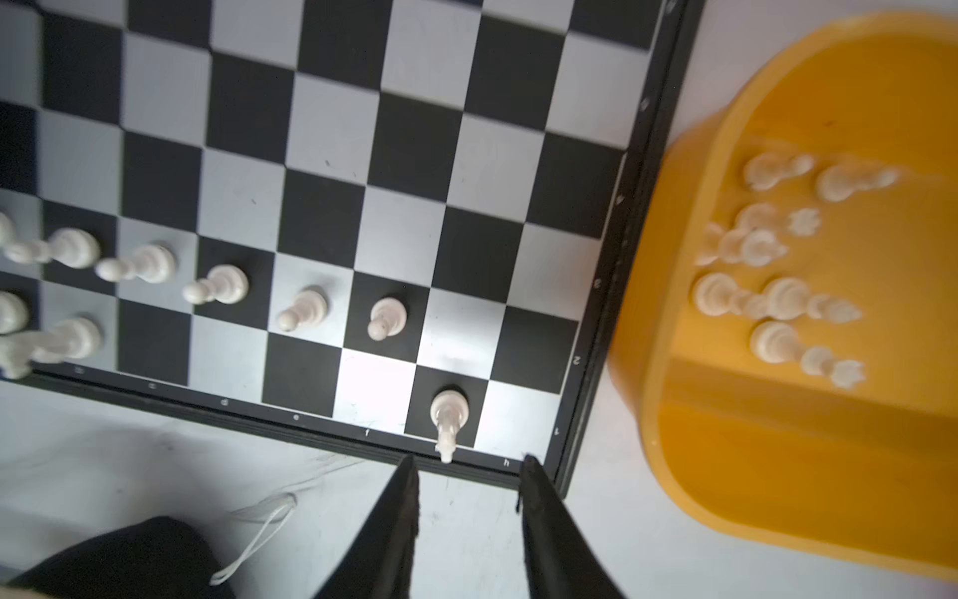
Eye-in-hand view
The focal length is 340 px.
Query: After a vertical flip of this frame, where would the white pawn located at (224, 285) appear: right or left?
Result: Left
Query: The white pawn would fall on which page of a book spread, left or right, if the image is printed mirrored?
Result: Right
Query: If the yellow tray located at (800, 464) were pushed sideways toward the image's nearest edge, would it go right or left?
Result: Right
